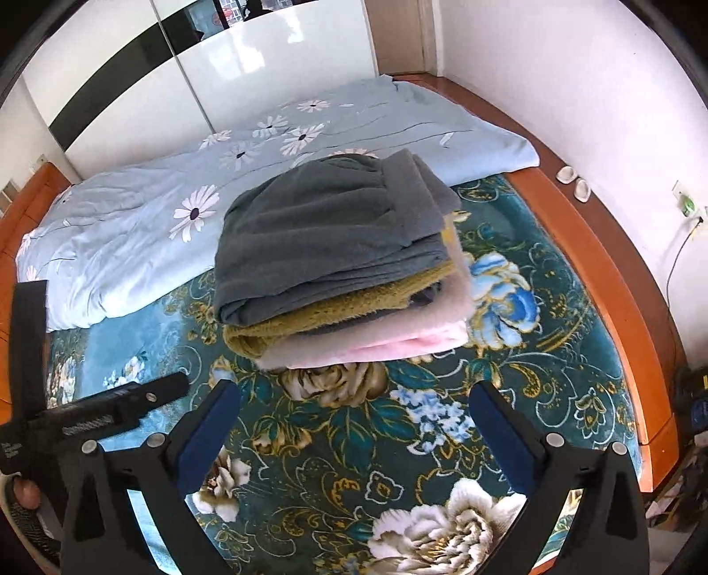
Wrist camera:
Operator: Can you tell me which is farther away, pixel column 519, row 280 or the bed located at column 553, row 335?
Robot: Pixel column 519, row 280
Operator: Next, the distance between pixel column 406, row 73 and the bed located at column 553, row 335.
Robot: Approximately 3095 millimetres
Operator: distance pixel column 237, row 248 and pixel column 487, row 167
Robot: Approximately 580 millimetres
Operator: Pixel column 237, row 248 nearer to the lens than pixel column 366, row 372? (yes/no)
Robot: Yes
